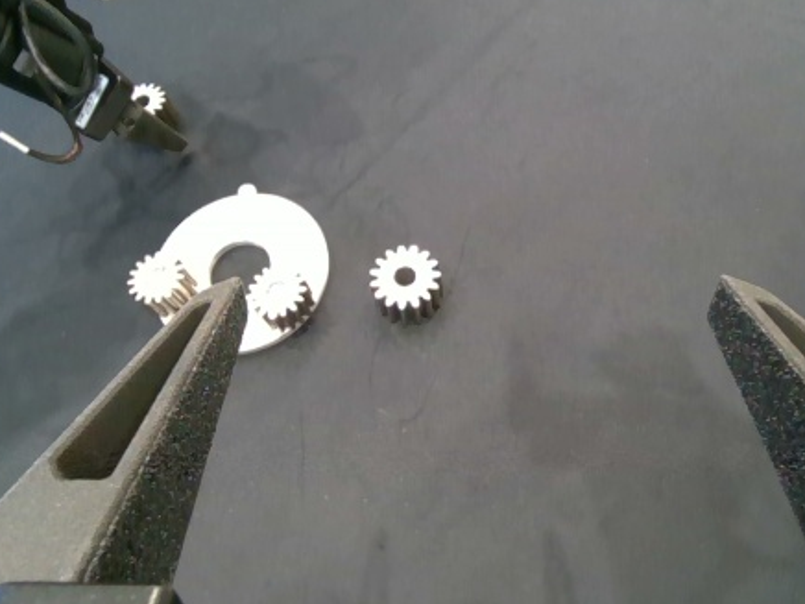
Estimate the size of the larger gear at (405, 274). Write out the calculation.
Actual size ~ 5.5 cm
Opposite edges: (402, 246), (410, 321)
Apparent size = sqrt((410 - 402)**2 + (321 - 246)**2) = 75 px
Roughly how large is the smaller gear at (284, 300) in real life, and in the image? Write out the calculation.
Actual size ~ 4.9 cm
Opposite edges: (258, 274), (304, 320)
Apparent size = sqrt((304 - 258)**2 + (320 - 274)**2) = 65 px
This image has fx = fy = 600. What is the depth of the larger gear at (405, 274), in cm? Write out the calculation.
Distance = focal length * actual size / apparent size = 600 * 5.5 / 75 = 44.0 cm
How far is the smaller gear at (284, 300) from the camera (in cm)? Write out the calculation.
Distance = focal length * actual size / apparent size = 600 * 4.9 / 65 = 45.2 cm
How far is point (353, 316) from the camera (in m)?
0.454
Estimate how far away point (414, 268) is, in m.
0.433
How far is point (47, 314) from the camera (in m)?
0.480
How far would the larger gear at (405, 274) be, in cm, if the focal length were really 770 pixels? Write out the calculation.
Distance = focal length * actual size / apparent size = 770 * 5.5 / 75 = 56.5 cm
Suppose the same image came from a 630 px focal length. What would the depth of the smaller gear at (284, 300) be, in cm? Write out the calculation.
Distance = focal length * actual size / apparent size = 630 * 4.9 / 65 = 47.5 cm
